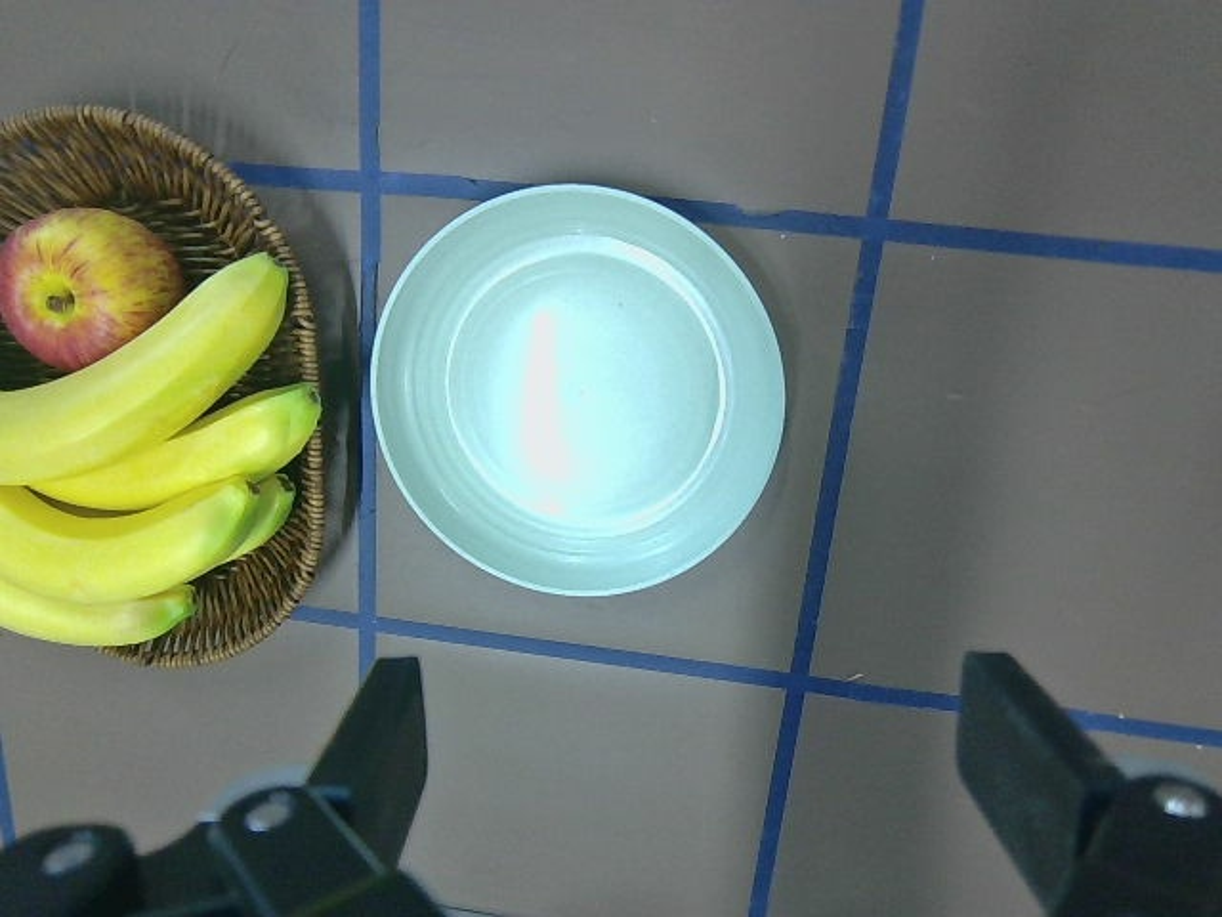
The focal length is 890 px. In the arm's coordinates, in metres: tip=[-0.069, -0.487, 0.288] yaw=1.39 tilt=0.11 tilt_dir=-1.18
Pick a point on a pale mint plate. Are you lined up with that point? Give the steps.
Pale mint plate: pixel (579, 383)
Where the gripper would land: (716, 383)
Gap right in the picture ≈ -0.066 m
Gap up in the picture ≈ -0.001 m
Picture right, in the arm's axes = (cos(yaw), sin(yaw)) = (cos(1.39), sin(1.39)) = (0.180, 0.984)
Picture up, in the arm's axes = (-sin(yaw), cos(yaw)) = (-0.984, 0.180)
Move = gap right × picture right + gap up × picture up = -0.066 × (0.180, 0.984) + (-0.001) × (-0.984, 0.180) = (-0.011, -0.065) m
New position = tip + move = (-0.069, -0.487) + (-0.011, -0.065) = (-0.080, -0.552) m
Distance to move = √((-0.011)² + (-0.065)²) = 0.066 m
Lined up (within 0.02 m)? 0.066 ≥ 0.02, so no
